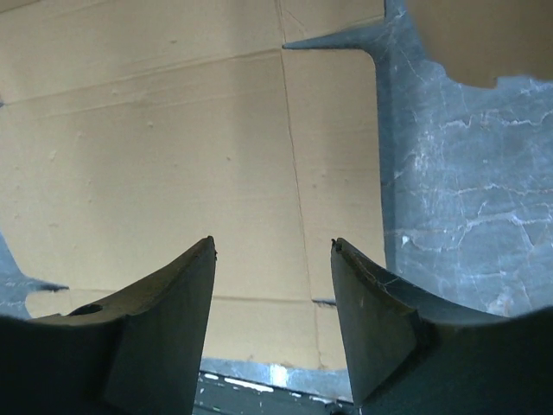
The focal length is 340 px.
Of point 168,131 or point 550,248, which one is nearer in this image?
point 550,248

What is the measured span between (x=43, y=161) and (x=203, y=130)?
16.4 centimetres

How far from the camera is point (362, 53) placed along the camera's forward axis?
0.198m

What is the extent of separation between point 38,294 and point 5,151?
0.506ft

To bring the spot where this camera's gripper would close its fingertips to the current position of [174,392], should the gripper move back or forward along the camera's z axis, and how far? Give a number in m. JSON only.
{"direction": "back", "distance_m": 0.060}

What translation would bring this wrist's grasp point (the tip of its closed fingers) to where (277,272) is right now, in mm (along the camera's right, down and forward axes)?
(3, 33, 113)

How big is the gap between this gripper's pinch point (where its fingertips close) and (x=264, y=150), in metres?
0.102

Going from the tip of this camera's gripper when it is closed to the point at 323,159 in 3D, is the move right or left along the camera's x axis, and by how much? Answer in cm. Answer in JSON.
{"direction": "right", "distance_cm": 3.3}

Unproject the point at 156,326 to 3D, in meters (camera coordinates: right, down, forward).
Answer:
(-0.027, 0.027, 0.076)

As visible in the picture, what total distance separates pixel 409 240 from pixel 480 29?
0.127m

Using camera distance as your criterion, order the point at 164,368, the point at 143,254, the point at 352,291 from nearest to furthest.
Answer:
1. the point at 164,368
2. the point at 352,291
3. the point at 143,254

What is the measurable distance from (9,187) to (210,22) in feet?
0.848

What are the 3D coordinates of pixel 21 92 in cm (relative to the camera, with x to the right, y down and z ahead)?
(-21.4, -9.8, 28.0)

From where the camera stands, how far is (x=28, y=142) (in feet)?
0.968

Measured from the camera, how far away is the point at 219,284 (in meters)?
0.282

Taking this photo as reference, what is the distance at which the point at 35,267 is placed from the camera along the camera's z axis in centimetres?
34.6

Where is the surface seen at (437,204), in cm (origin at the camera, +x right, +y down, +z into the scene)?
(10.2, -0.3, 21.2)

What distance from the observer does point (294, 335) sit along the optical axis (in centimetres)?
27.7

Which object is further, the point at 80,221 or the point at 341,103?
the point at 80,221

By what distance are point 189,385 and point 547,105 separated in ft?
0.717

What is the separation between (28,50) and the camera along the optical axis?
266 millimetres

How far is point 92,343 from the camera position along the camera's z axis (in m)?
0.050

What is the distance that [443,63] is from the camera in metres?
0.187

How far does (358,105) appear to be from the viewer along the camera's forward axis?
0.680ft

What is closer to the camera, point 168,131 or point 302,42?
point 302,42

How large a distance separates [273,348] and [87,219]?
202 millimetres

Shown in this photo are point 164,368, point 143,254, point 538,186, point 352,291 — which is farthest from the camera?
point 143,254
